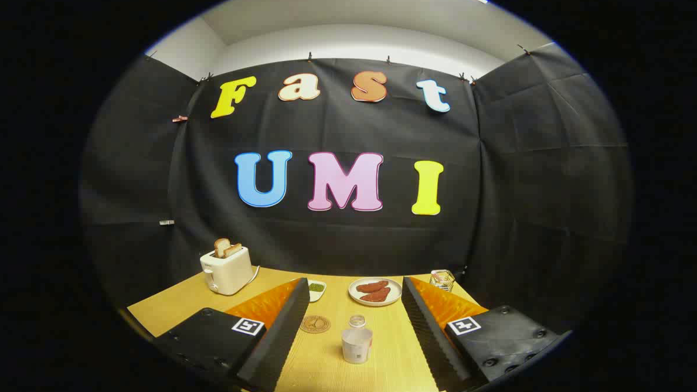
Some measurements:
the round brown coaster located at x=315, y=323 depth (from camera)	40.7 cm
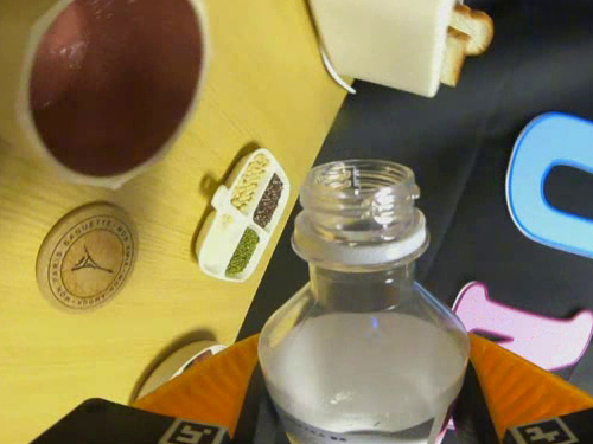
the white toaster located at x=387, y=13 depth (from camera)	31.9 cm
